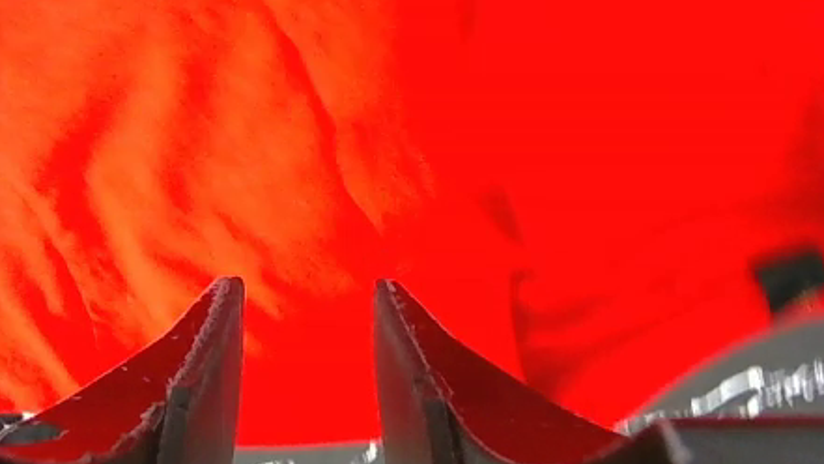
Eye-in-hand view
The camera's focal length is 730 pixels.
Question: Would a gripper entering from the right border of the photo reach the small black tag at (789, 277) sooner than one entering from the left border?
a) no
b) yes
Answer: b

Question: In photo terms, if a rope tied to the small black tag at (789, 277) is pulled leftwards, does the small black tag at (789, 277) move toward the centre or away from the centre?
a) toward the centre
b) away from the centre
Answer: a

